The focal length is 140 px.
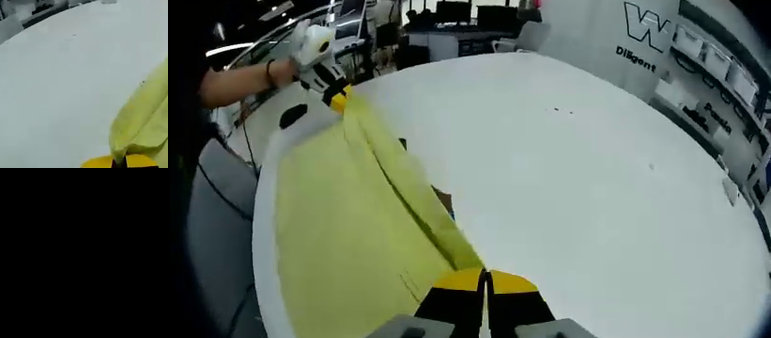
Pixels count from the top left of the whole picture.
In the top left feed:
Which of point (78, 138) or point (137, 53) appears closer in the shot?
point (78, 138)

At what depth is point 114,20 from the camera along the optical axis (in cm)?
48.9

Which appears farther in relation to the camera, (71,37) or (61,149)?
(71,37)

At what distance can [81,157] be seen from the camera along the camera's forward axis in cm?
14.7

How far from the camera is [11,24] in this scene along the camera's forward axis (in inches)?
32.93

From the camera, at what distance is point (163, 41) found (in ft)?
0.982

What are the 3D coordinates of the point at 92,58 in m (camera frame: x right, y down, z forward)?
(0.017, -0.055, 0.299)

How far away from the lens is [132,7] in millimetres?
646

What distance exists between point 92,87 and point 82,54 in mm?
125

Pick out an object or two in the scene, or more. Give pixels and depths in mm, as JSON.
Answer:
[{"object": "round white table", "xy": [46, 81], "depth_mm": 281}]

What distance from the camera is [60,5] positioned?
76.20 inches

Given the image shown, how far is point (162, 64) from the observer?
8.72 inches

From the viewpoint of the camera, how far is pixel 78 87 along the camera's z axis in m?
0.240

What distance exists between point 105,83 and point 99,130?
89 millimetres

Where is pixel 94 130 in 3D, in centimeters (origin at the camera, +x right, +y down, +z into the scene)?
(1.2, 6.0, 17.1)

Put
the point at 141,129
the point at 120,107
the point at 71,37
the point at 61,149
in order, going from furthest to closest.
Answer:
the point at 71,37
the point at 120,107
the point at 61,149
the point at 141,129

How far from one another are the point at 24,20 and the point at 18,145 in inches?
74.99

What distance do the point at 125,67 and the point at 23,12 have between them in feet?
6.490
